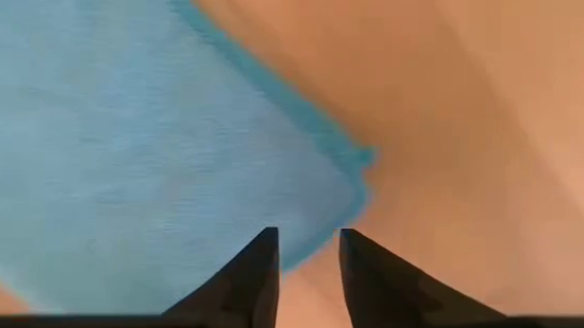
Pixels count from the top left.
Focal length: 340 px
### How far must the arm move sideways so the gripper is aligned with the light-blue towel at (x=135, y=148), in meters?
left 0.067 m

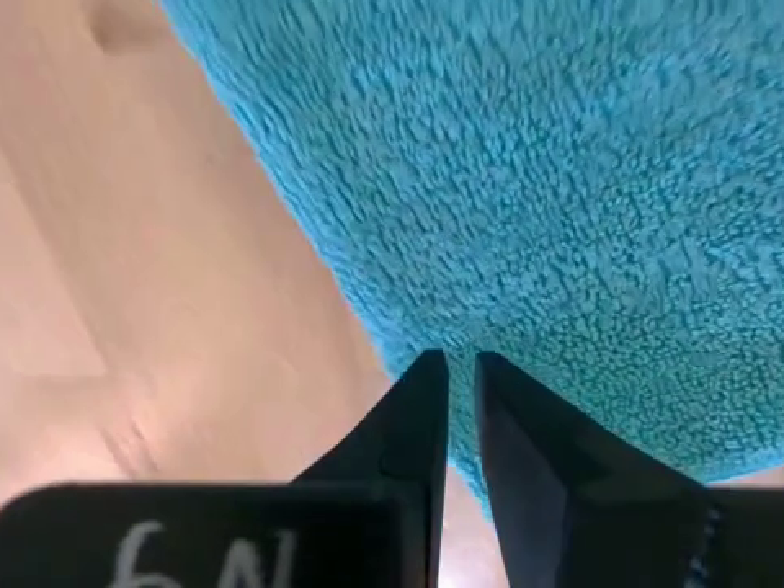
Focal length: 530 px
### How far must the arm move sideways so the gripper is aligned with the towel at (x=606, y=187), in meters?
right 0.031 m

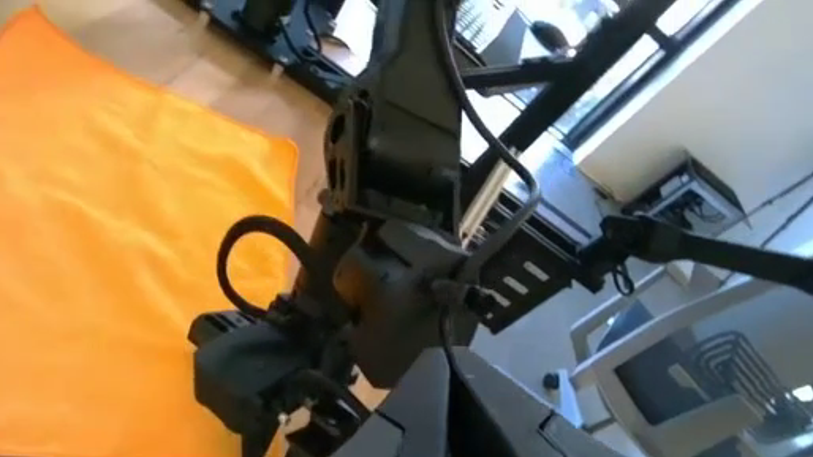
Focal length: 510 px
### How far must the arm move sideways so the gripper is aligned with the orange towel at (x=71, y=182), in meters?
left 0.279 m

